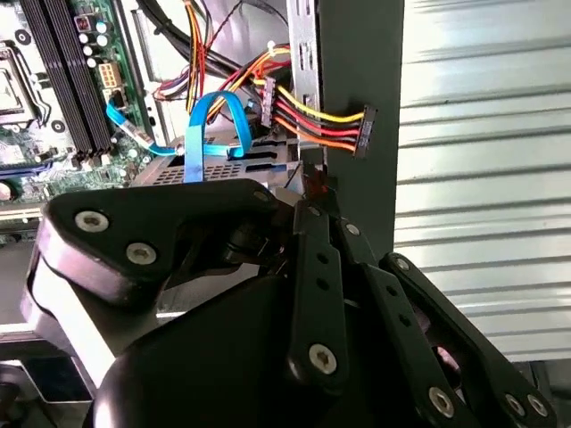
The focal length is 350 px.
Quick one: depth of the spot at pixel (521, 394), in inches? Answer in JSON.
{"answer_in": 3.3}
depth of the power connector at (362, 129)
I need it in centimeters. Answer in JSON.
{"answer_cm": 15.4}
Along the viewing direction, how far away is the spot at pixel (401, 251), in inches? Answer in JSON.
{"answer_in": 16.2}
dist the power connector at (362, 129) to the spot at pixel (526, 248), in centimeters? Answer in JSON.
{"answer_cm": 36.4}
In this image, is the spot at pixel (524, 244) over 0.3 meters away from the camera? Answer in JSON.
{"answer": true}
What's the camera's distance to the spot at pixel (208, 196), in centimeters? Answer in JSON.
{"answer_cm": 10.0}
